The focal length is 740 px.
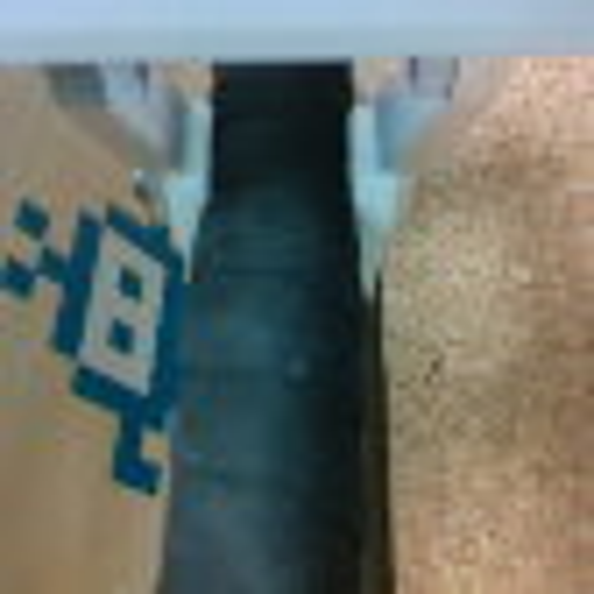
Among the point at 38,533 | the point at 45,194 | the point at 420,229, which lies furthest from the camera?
the point at 420,229

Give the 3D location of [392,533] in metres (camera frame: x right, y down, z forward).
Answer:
(0.029, 0.078, 0.245)

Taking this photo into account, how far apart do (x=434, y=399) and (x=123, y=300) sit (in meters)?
0.12

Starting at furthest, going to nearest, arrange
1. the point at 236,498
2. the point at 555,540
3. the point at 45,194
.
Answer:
the point at 555,540 → the point at 45,194 → the point at 236,498

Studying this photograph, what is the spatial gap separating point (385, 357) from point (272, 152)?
0.15 meters

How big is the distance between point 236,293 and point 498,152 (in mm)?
201

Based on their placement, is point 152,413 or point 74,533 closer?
point 74,533

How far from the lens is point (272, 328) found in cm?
11.3

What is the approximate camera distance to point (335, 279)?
0.12 metres

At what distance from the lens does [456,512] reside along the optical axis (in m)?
0.24

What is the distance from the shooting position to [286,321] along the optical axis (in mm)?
114

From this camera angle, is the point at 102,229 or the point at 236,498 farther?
the point at 102,229

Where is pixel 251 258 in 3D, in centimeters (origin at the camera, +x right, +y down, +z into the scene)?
(-0.9, -0.6, 11.9)

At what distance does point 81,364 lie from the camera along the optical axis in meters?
0.17

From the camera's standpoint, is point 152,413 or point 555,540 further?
point 555,540

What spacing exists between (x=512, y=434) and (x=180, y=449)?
0.16 m

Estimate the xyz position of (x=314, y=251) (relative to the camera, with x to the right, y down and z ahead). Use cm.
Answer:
(0.2, -0.8, 12.2)

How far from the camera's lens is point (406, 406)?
0.26 metres

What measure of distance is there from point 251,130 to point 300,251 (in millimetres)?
36

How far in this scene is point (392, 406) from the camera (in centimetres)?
26.5

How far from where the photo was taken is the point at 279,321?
0.373ft

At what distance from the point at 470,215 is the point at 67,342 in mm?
167

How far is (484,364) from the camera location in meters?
0.25
